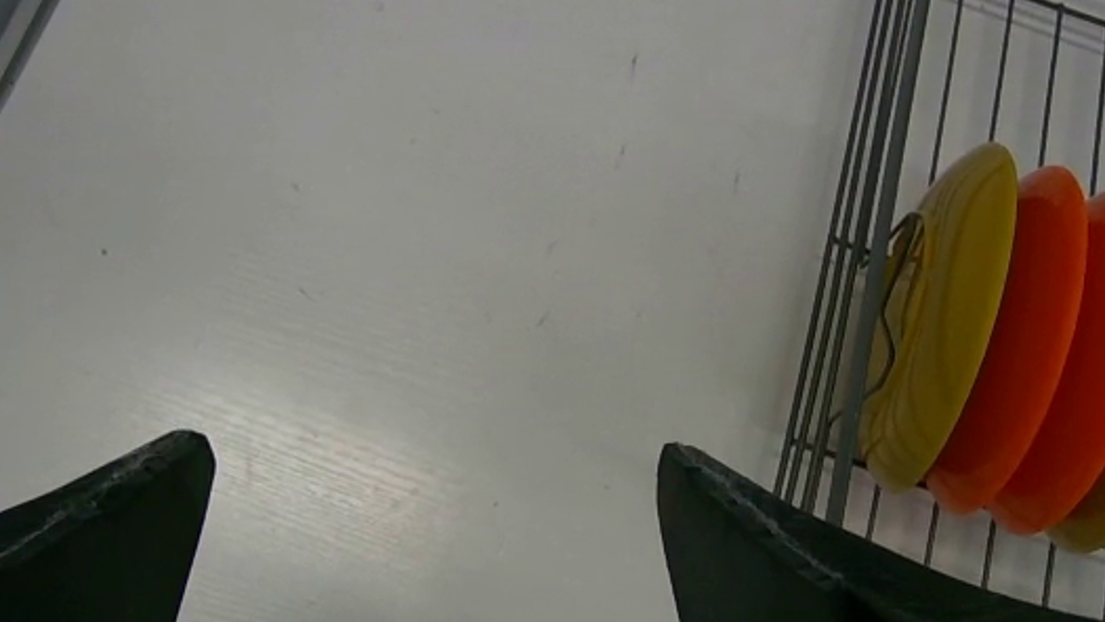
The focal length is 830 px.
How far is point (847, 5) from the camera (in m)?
0.47
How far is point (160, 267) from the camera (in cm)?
39.3
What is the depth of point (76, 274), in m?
0.39
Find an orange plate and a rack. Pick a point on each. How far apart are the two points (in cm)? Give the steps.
Orange plate: pixel (1001, 419), depth ≈ 29.1 cm
Rack: pixel (1001, 43), depth ≈ 47.8 cm
Offset across the image ≈ 24.2 cm
Depth offset = 47.8 − 29.1 = 18.7 cm
Distance = √(offset across the image² + depth offset²) = √(24.2² + 18.7²) = 30.6 cm
